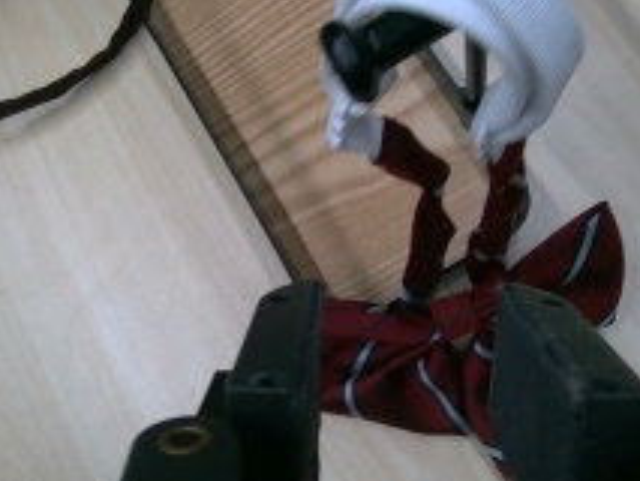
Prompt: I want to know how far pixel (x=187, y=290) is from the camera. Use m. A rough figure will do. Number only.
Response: 0.30

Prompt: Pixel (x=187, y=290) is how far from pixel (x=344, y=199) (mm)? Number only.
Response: 82

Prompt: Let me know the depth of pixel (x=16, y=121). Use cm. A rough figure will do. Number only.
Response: 33

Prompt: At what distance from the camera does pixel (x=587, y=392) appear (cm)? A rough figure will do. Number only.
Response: 7

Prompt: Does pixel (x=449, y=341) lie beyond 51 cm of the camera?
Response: no

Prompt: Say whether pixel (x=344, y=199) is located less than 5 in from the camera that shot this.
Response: no

